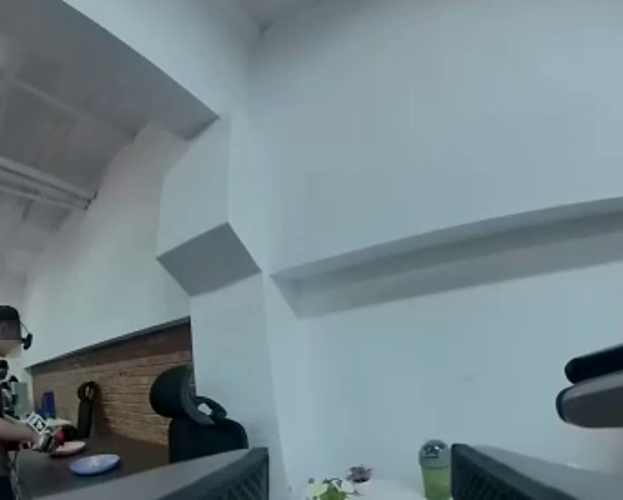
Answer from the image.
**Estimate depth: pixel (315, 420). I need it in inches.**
34.7 inches.

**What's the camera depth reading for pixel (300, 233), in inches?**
37.2 inches.

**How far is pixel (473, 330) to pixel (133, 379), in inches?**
80.8 inches.

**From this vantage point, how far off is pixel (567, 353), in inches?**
21.5 inches.

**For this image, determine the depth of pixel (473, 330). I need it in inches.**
28.2 inches.

